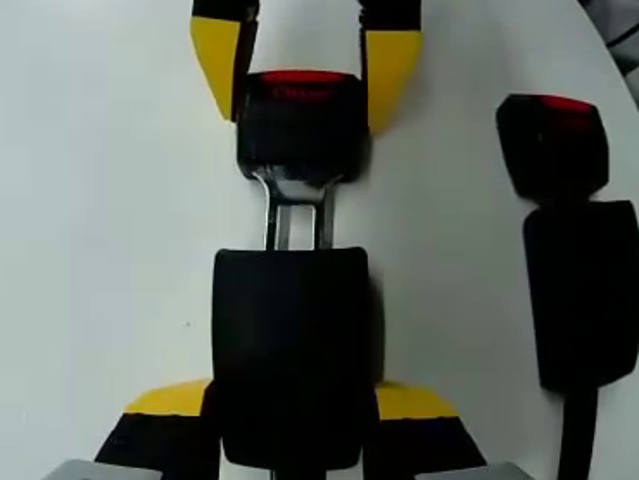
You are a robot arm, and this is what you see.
Between the point at (87, 399) and the point at (332, 185), what's the distance in mm?
Going straight from the point at (87, 399) to the point at (332, 185) covers 145mm.
Between the point at (221, 278) and the point at (242, 237), what's the distance in mm?
Going straight from the point at (221, 278) to the point at (242, 237) covers 37mm.
Between the point at (75, 128) and the point at (449, 137), what's the distance in mm?
Going straight from the point at (75, 128) to the point at (449, 137) covers 199mm.
I wonder if the point at (221, 278) is further away from the camera than the point at (332, 185). Return a boolean.
false
